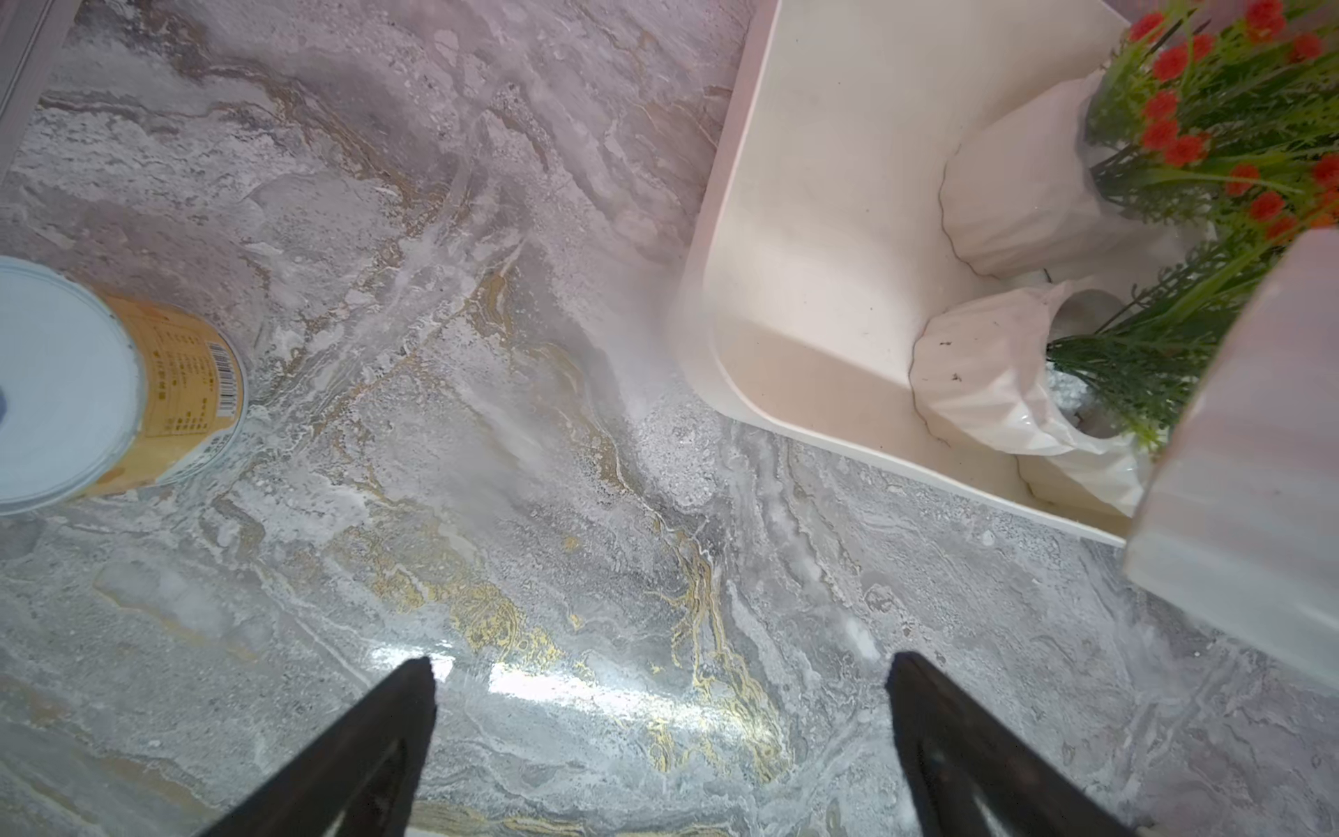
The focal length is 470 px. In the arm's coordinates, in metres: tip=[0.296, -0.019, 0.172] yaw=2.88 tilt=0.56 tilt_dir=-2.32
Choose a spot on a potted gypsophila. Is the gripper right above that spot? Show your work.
Potted gypsophila: at (1206, 109)
Going straight down, the gripper lands at: (580, 521)
Offset right in the image ≈ 0.217 m
Offset up in the image ≈ 0.156 m
Image right, in the arm's axes = (cos(yaw), sin(yaw)) = (cos(2.88), sin(2.88)) = (-0.966, 0.259)
Image up, in the arm's axes = (-sin(yaw), cos(yaw)) = (-0.259, -0.966)
Move = offset right × image right + offset up × image up = 0.217 × (-0.966, 0.259) + 0.156 × (-0.259, -0.966) = (-0.250, -0.094) m
New position = tip + move = (0.296, -0.019) + (-0.250, -0.094) = (0.046, -0.113) m
Length of the move = √((-0.250)² + (-0.094)²) = 0.267 m
Lined up (within 0.02 m)? 0.267 ≥ 0.02, so no
